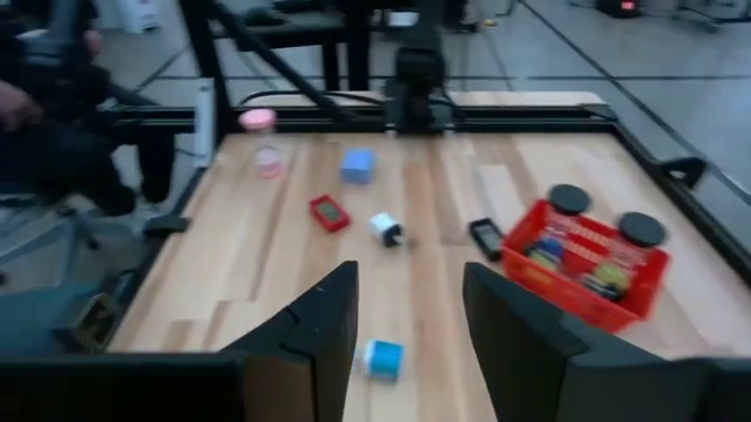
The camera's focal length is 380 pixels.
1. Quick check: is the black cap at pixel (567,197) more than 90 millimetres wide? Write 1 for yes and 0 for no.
0
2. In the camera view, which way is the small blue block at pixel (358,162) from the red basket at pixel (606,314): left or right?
Left.
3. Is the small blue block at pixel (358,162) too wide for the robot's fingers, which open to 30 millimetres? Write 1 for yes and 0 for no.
1
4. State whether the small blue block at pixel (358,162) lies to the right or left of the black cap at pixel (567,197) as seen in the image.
Left.
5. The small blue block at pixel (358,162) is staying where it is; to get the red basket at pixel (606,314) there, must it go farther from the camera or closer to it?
Farther.
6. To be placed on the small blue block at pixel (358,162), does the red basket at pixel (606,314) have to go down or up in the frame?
Up.
